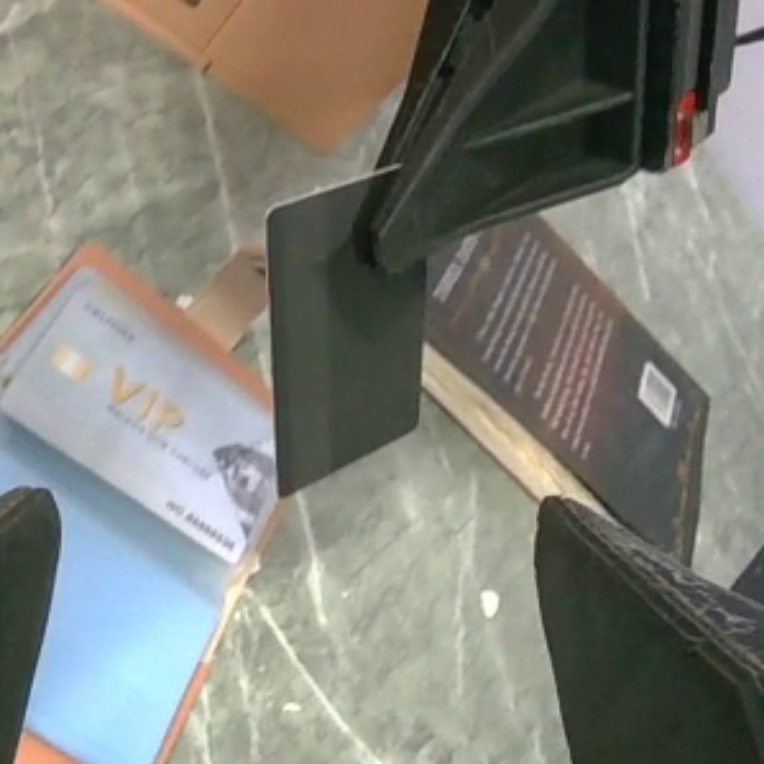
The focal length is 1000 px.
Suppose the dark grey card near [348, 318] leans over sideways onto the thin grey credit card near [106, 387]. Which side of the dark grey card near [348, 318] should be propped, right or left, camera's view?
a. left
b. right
a

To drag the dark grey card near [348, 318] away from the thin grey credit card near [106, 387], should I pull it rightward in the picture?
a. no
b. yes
b

